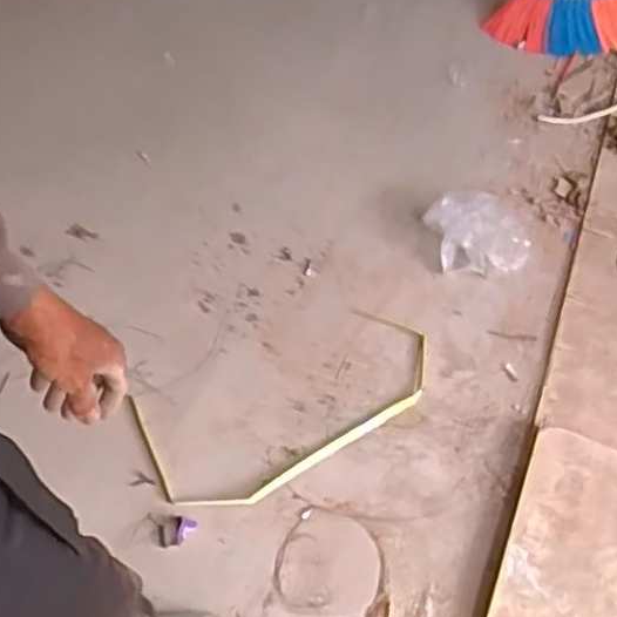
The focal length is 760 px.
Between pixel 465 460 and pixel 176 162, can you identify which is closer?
pixel 465 460

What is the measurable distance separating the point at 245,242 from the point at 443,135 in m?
0.496

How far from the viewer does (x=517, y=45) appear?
1.736 metres

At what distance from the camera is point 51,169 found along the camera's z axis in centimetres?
151.5

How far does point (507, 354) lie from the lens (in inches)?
53.12

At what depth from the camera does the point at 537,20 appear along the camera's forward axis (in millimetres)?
1705

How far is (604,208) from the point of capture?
4.984ft

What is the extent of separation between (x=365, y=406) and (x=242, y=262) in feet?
1.204

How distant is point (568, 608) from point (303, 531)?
404 mm

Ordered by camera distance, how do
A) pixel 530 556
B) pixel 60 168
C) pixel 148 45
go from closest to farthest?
pixel 530 556, pixel 60 168, pixel 148 45

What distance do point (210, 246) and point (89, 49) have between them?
25.46 inches

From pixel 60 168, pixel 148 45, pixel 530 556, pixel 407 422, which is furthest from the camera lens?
pixel 148 45

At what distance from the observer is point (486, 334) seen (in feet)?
4.486

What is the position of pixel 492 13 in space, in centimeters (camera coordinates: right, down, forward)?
(41.9, -67.3, 171.2)

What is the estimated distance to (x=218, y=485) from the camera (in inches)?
47.56

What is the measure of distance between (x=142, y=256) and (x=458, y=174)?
649 mm

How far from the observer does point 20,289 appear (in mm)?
527

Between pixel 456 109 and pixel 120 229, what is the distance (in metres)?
0.771

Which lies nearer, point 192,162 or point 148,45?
point 192,162

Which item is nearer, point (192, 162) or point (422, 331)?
point (422, 331)

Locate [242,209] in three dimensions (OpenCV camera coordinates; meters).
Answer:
(-0.131, -0.196, 1.496)

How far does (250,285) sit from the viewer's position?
55.25 inches

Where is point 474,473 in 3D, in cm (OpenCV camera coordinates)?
(26.9, 26.7, 123.1)
